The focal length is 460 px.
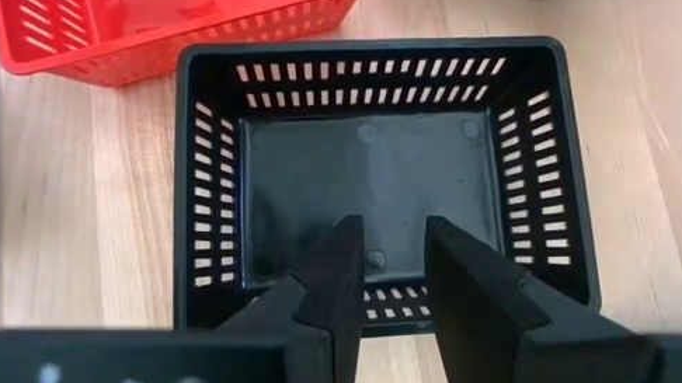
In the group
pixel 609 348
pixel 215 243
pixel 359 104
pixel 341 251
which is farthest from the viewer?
pixel 359 104

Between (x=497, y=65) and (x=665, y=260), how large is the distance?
0.136 m

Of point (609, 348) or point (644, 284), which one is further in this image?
point (644, 284)

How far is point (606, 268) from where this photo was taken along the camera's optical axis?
224 millimetres

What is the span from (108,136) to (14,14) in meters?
0.065

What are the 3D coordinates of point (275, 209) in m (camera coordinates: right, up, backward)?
(-0.031, -0.009, -0.223)

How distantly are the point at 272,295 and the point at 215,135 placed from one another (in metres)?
0.141

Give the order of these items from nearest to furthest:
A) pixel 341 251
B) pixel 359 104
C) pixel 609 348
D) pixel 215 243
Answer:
pixel 609 348, pixel 341 251, pixel 215 243, pixel 359 104

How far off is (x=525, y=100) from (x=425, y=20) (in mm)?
73

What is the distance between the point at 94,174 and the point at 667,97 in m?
0.301

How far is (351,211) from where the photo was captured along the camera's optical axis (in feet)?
0.734

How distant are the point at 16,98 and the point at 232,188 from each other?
122 mm

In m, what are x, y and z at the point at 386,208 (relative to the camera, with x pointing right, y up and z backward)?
(0.023, -0.008, -0.224)

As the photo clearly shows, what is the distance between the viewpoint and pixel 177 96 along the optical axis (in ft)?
0.561

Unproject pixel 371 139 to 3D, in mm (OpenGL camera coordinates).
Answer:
(15, 26, -229)

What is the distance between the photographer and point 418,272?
220 millimetres

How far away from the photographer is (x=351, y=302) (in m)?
0.073

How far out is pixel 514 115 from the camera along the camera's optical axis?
21.3 cm

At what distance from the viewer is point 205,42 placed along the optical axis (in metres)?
0.193

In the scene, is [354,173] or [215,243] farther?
[354,173]

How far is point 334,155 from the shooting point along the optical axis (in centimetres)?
22.8

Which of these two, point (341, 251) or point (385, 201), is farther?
point (385, 201)

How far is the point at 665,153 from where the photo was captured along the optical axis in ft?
0.766
